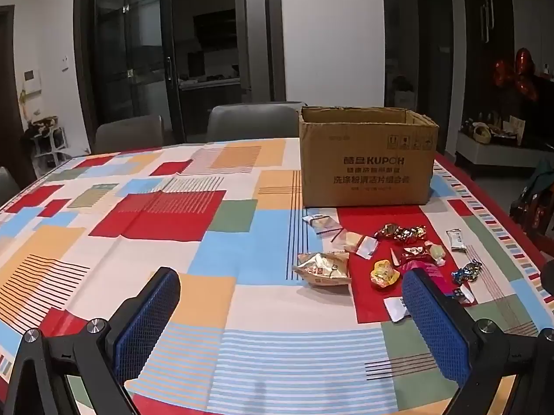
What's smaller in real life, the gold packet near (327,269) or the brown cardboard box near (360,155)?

The gold packet.

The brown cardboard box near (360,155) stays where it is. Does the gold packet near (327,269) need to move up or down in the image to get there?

Up.

